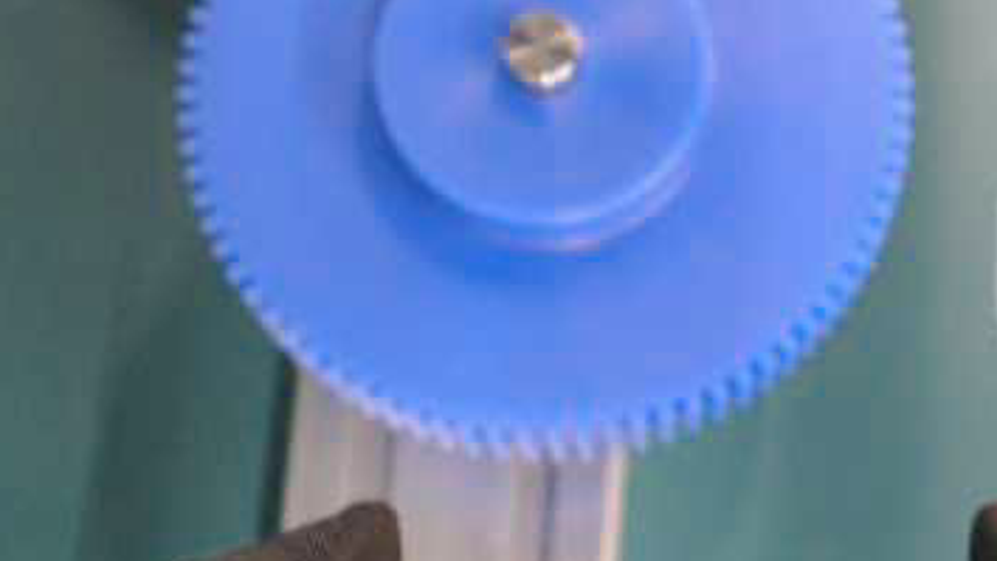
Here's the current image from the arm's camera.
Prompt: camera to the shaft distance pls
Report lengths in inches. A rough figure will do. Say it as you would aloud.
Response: Eleven inches

